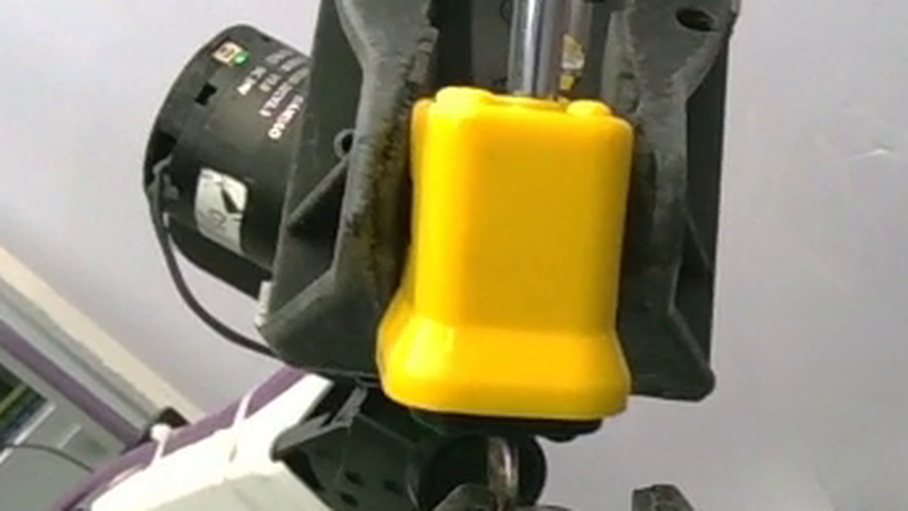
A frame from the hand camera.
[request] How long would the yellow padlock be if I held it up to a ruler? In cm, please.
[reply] 3.4cm
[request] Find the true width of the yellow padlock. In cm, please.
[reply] 2.3cm
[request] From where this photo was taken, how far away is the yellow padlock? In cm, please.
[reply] 12.5cm
